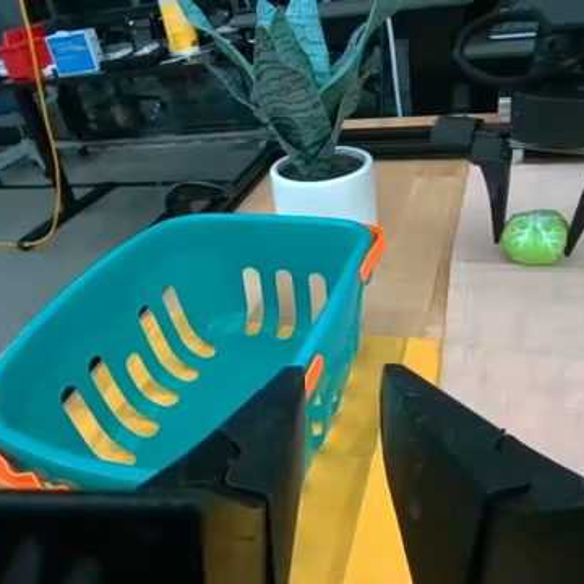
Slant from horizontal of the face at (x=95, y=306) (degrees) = 89
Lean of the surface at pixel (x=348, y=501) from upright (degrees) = 87
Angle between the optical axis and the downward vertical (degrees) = 58
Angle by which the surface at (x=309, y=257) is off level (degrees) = 85
